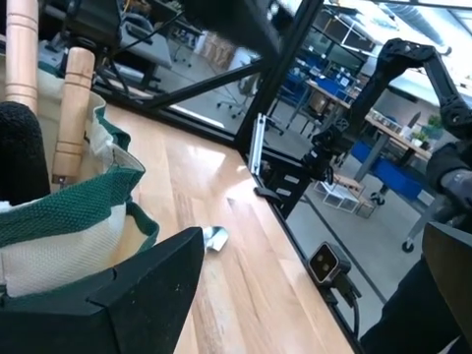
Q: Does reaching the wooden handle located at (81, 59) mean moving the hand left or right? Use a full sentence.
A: Measured against the claw, the wooden handle located at (81, 59) lies left.
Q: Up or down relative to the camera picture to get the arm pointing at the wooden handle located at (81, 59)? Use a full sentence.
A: In the wrist camera image, pointing straight at the wooden handle located at (81, 59) requires the gripper to move up.
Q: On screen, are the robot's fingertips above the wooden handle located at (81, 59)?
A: No.
